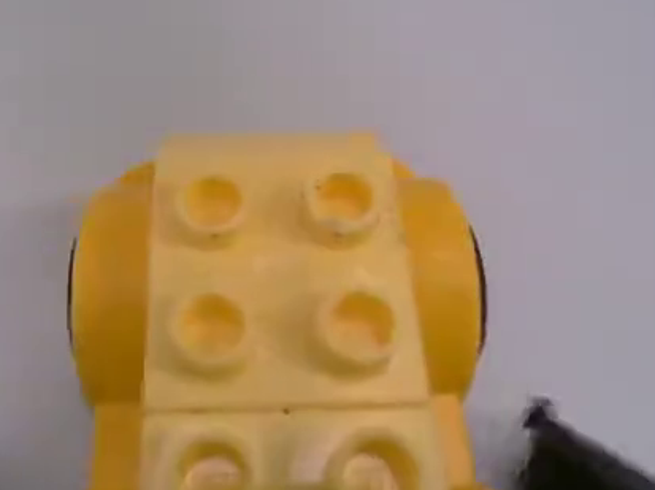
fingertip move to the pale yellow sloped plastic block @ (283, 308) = right: 0.2 in, then up: 1.3 in, then back: 0.4 in
